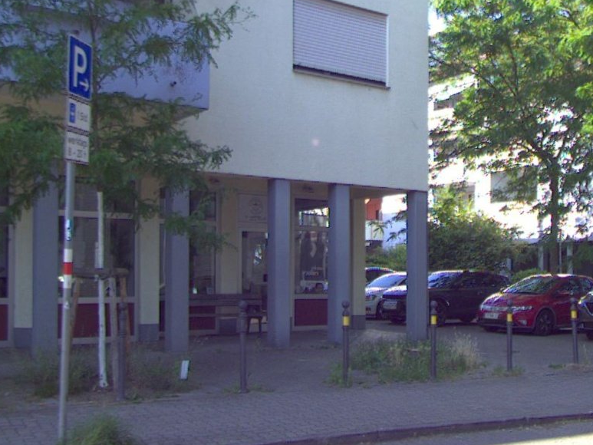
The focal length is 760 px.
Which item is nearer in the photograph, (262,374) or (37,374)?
(37,374)

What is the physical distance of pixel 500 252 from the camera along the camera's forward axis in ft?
112

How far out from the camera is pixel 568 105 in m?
14.6

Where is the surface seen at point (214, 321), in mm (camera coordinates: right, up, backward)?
(-1604, -1881, -14839)

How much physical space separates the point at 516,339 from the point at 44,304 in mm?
9418

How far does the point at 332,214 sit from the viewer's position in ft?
45.8

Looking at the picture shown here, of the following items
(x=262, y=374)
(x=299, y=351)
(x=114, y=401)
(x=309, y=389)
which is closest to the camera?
(x=114, y=401)

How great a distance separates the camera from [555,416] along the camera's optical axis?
330 inches

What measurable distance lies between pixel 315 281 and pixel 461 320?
24.0ft

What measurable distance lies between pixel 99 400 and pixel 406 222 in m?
8.20

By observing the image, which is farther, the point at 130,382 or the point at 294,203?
the point at 294,203

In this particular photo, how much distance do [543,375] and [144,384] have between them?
230 inches

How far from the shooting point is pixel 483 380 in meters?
10.3

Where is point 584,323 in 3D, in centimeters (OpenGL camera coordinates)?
(628, -213, -1626)

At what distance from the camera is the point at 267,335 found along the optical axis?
518 inches

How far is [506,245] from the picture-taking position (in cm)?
3414

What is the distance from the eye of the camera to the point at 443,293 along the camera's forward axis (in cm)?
2021

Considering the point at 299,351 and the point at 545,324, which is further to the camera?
the point at 545,324

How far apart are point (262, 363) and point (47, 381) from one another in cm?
356

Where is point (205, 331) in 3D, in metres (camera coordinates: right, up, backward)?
(-1.78, -2.04, -14.71)

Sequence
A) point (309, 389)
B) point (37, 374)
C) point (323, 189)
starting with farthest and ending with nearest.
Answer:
point (323, 189), point (309, 389), point (37, 374)

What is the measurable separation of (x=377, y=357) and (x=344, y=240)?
6926 millimetres

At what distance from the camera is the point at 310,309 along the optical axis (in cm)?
1606
